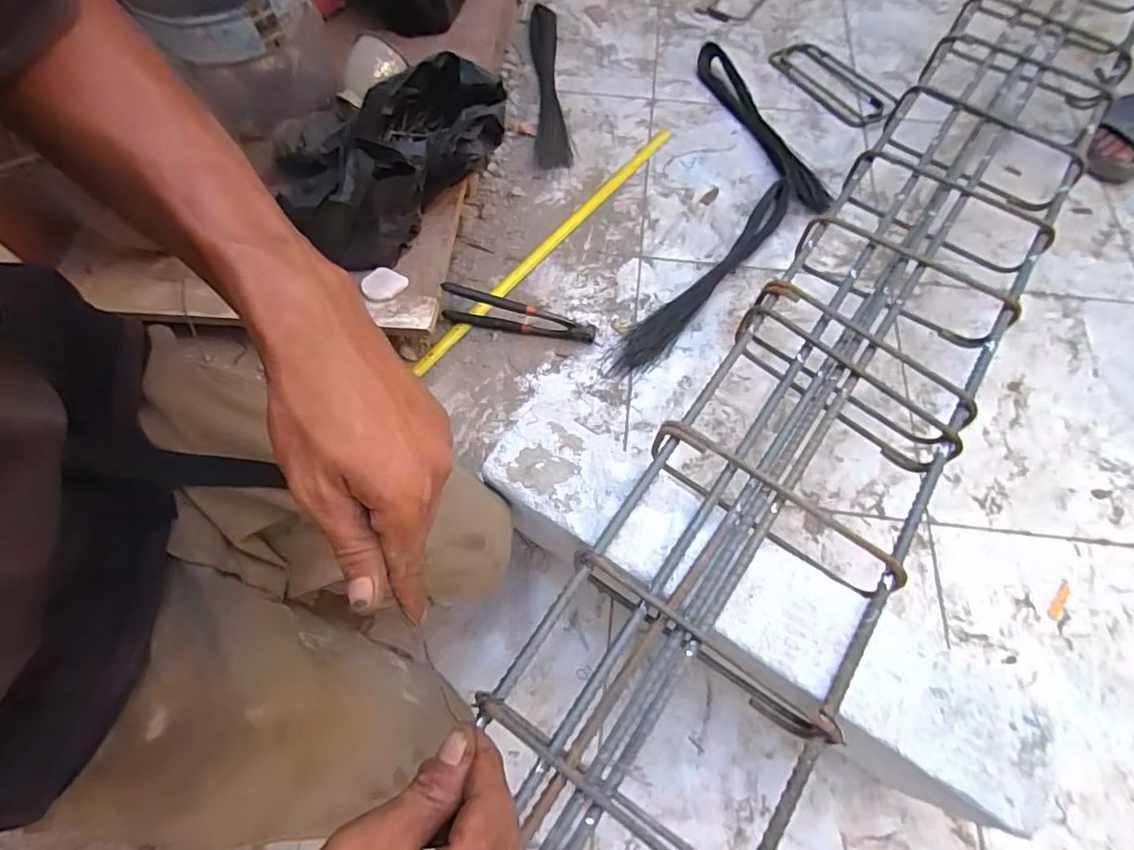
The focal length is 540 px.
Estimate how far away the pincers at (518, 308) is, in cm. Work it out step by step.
Opposite edges: (441, 288), (596, 333)
Physical size ~ 24.0 cm
Apparent size = sqrt((596 - 441)**2 + (333 - 288)**2) = 161 px
Distance = focal length * physical size / apparent size = 540 * 24.0 / 161 = 80.5 cm
